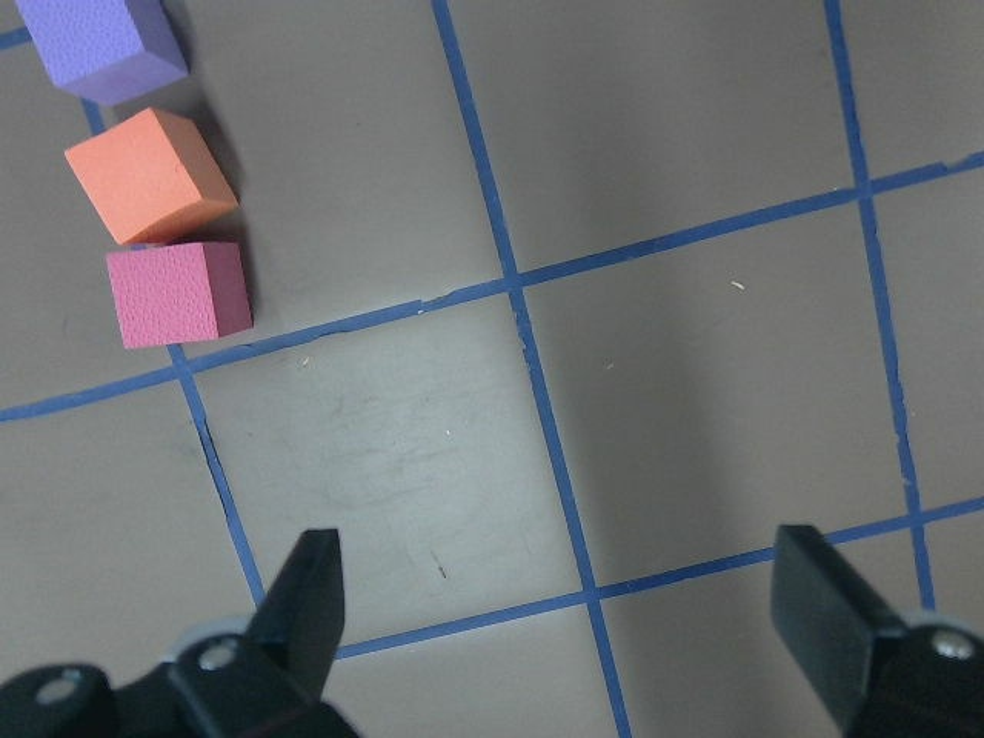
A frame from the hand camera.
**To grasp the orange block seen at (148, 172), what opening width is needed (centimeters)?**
approximately 7.7 cm

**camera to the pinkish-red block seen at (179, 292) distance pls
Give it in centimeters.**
approximately 43.9 cm

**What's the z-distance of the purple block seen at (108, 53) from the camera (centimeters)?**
approximately 41.0 cm

